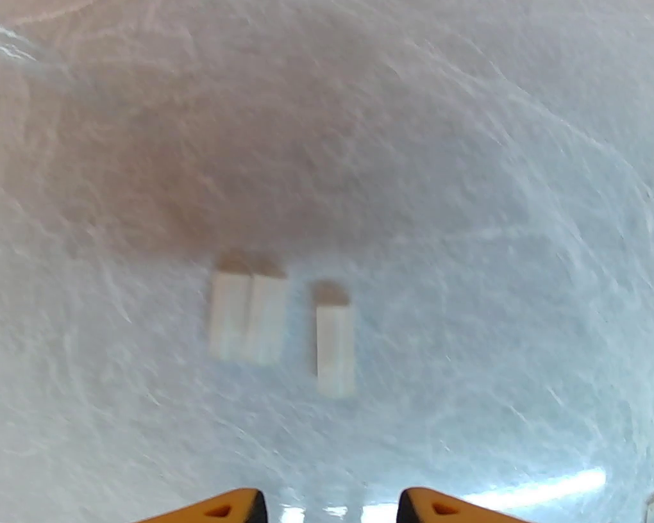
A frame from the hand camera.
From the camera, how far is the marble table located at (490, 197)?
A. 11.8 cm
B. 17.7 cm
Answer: B
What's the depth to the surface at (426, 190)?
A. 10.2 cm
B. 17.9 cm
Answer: B
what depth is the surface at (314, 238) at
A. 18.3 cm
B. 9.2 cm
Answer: A
